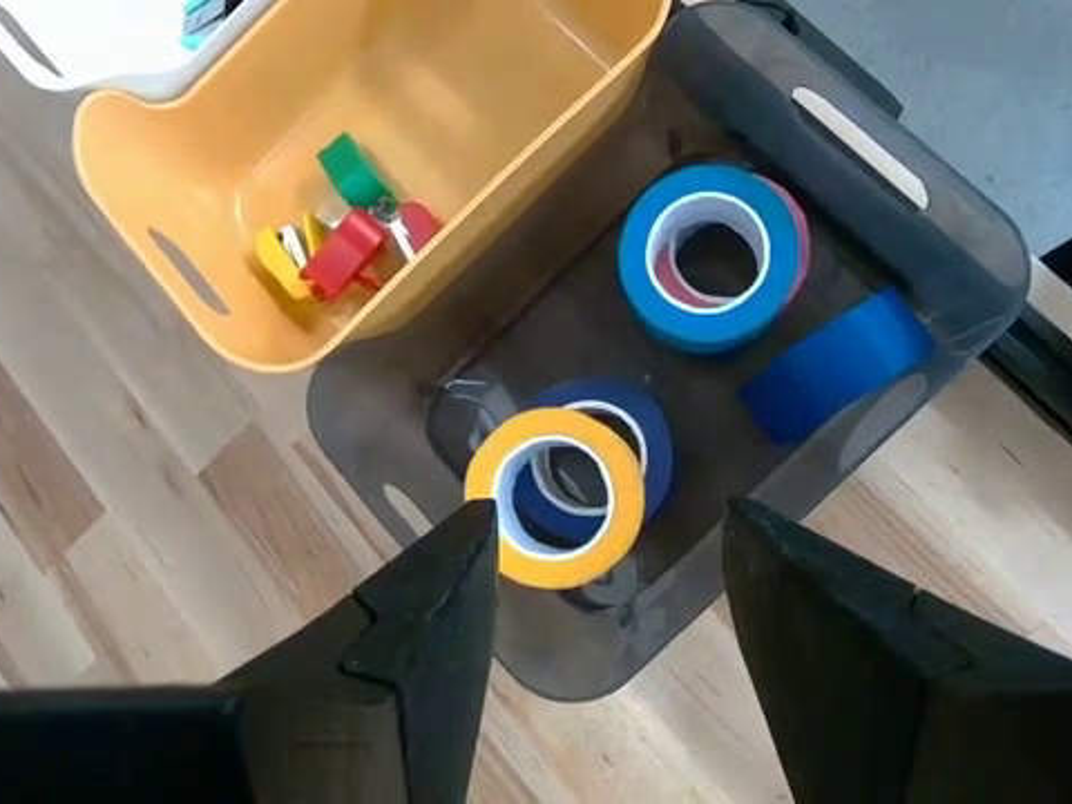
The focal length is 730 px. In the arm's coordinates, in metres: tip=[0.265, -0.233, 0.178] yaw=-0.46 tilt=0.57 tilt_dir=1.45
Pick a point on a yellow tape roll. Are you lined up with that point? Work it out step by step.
Yellow tape roll: pixel (534, 566)
Going straight down, the gripper lands at: (673, 525)
Error right in the image ≈ -0.043 m
Error up in the image ≈ -0.014 m
Image right, in the arm's axes = (cos(yaw), sin(yaw)) = (cos(-0.46), sin(-0.46)) = (0.896, -0.444)
Image up, in the arm's axes = (-sin(yaw), cos(yaw)) = (0.444, 0.896)
Move = error right * image right + error up * image up = -0.043 * (0.896, -0.444) + (-0.014) * (0.444, 0.896) = (-0.045, 0.007) m
Goal = tip + move = (0.265, -0.233) + (-0.045, 0.007) = (0.220, -0.226) m
Length of the move = sqrt((-0.045)^2 + 0.007^2) = 0.046 m
Lined up (within 0.02 m)? 0.046 >= 0.02, so no
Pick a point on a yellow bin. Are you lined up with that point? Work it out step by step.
Yellow bin: pixel (472, 88)
Going straight down, the gripper lands at: (673, 525)
Error right in the image ≈ -0.083 m
Error up in the image ≈ 0.193 m
Image right, in the arm's axes = (cos(yaw), sin(yaw)) = (cos(-0.46), sin(-0.46)) = (0.896, -0.444)
Image up, in the arm's axes = (-sin(yaw), cos(yaw)) = (0.444, 0.896)
Move = error right * image right + error up * image up = -0.083 * (0.896, -0.444) + 0.193 * (0.444, 0.896) = (0.011, 0.210) m
Goal = tip + move = (0.265, -0.233) + (0.011, 0.210) = (0.276, -0.023) m
Length of the move = sqrt(0.011^2 + 0.210^2) = 0.210 m
Lined up (within 0.02 m)? 0.210 >= 0.02, so no
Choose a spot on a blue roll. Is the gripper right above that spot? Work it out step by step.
Blue roll: pixel (700, 197)
Going straight down, the gripper lands at: (673, 525)
Error right in the image ≈ 0.014 m
Error up in the image ≈ 0.112 m
Image right, in the arm's axes = (cos(yaw), sin(yaw)) = (cos(-0.46), sin(-0.46)) = (0.896, -0.444)
Image up, in the arm's axes = (-sin(yaw), cos(yaw)) = (0.444, 0.896)
Move = error right * image right + error up * image up = 0.014 * (0.896, -0.444) + 0.112 * (0.444, 0.896) = (0.062, 0.094) m
Goal = tip + move = (0.265, -0.233) + (0.062, 0.094) = (0.327, -0.139) m
Length of the move = sqrt(0.062^2 + 0.094^2) = 0.113 m
Lined up (within 0.02 m)? 0.113 >= 0.02, so no
